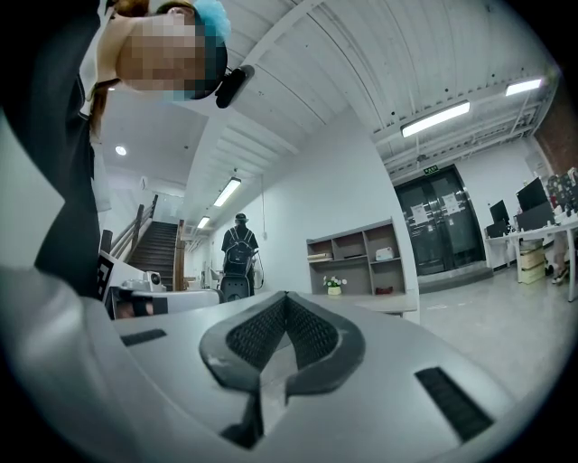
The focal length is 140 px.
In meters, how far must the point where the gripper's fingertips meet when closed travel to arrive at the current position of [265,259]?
2.240

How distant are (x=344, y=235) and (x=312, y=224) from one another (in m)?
0.501

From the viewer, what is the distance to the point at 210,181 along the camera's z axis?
2.710m

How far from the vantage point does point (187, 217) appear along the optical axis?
3757 millimetres

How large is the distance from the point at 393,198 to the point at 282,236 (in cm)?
149.4

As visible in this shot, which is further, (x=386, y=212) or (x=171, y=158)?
(x=171, y=158)

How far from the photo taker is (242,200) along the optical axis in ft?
10.636

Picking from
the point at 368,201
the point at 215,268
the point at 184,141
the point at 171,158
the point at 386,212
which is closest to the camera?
the point at 386,212

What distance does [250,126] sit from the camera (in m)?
1.412

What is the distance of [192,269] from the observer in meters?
5.261

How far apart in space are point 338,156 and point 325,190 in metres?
0.440

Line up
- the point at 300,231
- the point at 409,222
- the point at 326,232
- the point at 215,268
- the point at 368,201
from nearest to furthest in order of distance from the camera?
1. the point at 368,201
2. the point at 326,232
3. the point at 300,231
4. the point at 409,222
5. the point at 215,268

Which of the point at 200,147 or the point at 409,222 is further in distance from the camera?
the point at 409,222

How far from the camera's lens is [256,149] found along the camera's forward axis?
208.5 cm

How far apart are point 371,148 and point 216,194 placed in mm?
3471

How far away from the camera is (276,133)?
1.652 metres

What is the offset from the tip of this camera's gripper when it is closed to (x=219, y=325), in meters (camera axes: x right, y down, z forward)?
(-0.026, -0.009, -0.056)

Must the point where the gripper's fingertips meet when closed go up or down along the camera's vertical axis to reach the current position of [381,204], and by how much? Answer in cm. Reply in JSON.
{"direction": "up", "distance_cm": 27.3}

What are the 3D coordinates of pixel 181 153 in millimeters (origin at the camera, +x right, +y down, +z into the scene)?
(-2438, -1689, 2313)

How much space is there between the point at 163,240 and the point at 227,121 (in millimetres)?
4478

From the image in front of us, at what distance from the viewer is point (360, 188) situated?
125.0 centimetres

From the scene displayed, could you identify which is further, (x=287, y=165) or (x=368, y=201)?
(x=287, y=165)

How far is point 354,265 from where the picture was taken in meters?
1.201

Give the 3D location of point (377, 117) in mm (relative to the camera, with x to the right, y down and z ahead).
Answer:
(1290, -1663, 1471)

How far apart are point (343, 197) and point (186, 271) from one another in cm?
677.3

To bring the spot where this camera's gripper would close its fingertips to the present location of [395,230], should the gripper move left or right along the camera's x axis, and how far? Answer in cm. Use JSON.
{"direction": "right", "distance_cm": 81.2}

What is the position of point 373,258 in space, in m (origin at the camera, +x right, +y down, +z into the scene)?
(0.725, 0.255, 1.063)
